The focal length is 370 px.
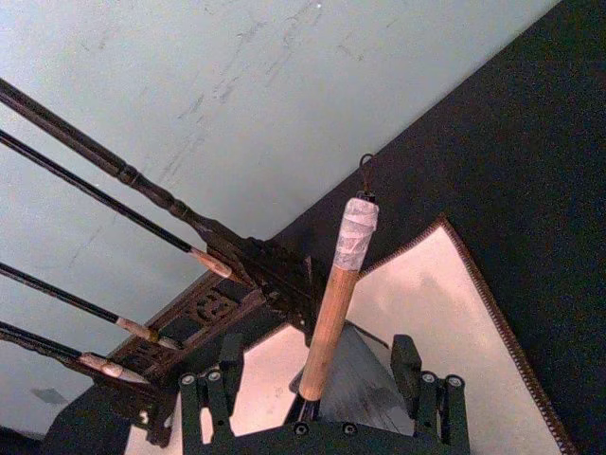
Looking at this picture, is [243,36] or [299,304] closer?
[299,304]

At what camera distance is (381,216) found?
35.9cm

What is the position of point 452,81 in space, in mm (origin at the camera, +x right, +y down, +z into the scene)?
(155, -150, 381)

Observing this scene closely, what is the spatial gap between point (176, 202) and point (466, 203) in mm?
220

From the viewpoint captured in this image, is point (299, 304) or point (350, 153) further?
point (350, 153)

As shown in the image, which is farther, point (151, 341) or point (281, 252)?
point (151, 341)

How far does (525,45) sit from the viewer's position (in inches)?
13.09

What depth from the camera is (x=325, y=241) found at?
0.41 metres

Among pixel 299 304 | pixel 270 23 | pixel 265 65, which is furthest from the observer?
pixel 265 65

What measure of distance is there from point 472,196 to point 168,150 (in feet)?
1.04

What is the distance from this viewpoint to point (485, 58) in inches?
14.50

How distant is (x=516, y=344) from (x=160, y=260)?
45.9 cm

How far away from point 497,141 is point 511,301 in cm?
13.9

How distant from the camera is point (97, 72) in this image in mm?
361

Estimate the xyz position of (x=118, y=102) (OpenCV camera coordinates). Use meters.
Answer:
(-0.187, -0.129, 0.381)

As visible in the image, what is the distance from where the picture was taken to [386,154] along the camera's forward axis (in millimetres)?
405

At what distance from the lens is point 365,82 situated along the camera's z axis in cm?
37.8

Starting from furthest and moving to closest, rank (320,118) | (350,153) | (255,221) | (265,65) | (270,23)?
(255,221), (350,153), (320,118), (265,65), (270,23)

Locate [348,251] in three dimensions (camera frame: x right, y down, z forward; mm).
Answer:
(22, 11, 169)

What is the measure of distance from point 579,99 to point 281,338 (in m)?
0.31

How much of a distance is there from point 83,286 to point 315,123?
0.43 m

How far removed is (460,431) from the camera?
0.12 metres

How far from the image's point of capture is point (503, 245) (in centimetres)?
24.9
